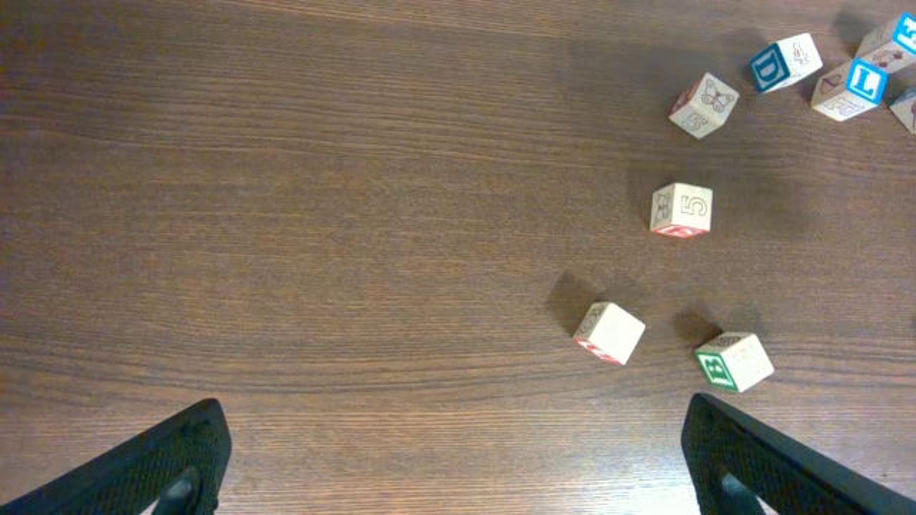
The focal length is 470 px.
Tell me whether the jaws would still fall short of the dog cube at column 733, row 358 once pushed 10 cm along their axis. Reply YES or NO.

YES

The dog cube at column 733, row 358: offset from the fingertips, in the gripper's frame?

18.7 cm right, 12.8 cm down, 18.3 cm forward

